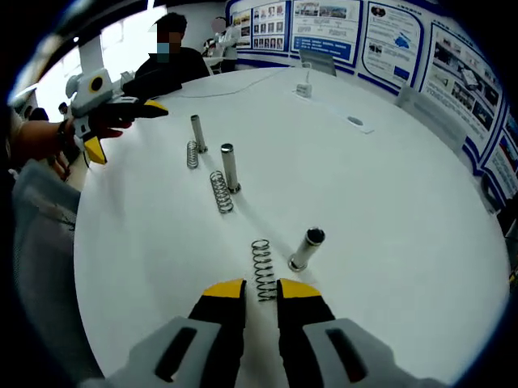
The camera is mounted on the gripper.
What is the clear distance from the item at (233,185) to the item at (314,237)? approximately 9.0 cm
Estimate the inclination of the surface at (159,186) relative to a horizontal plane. approximately 0°
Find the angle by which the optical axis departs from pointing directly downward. approximately 40°
